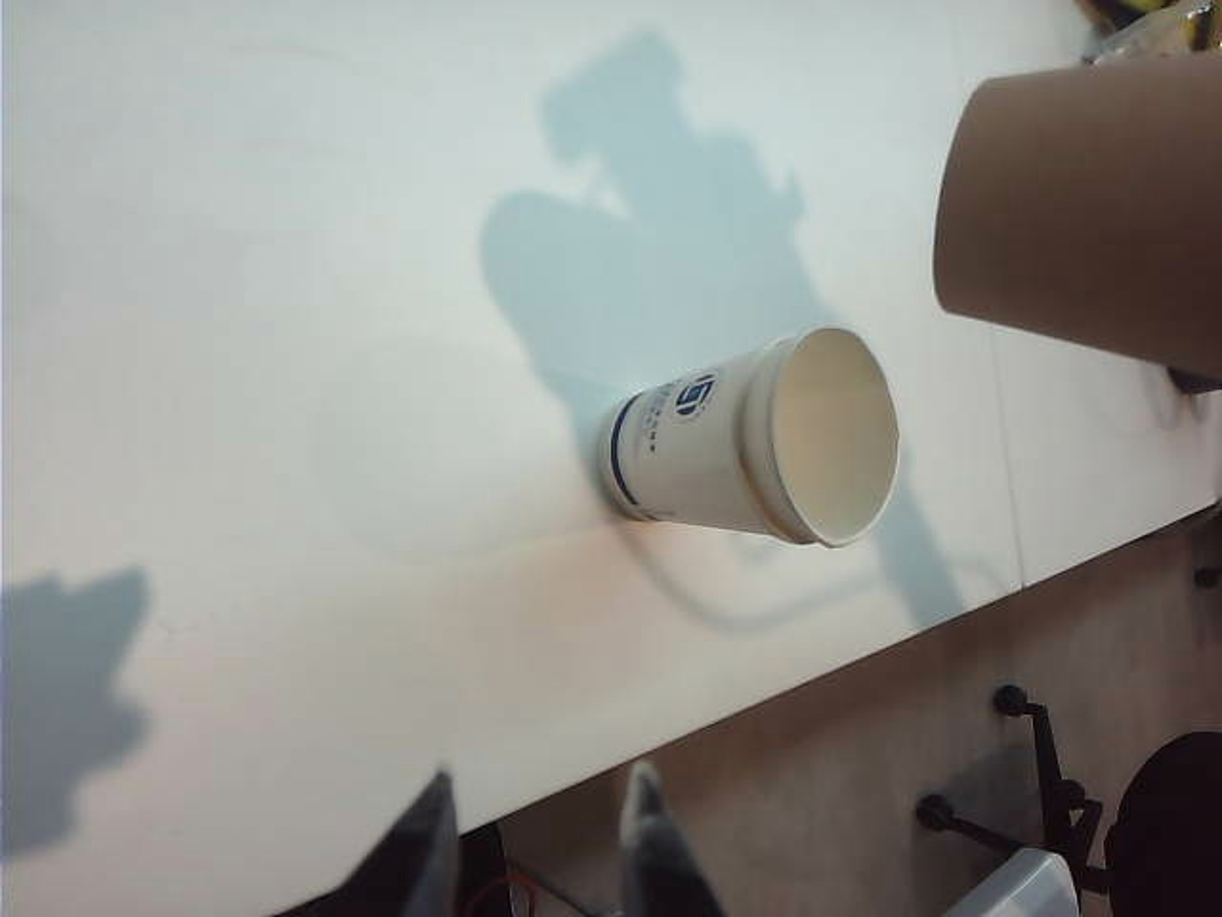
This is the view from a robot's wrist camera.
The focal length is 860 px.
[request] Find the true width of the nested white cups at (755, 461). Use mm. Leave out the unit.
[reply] 66
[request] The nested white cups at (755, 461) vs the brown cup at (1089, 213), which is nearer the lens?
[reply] brown cup
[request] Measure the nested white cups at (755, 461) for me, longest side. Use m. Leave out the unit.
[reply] 0.114
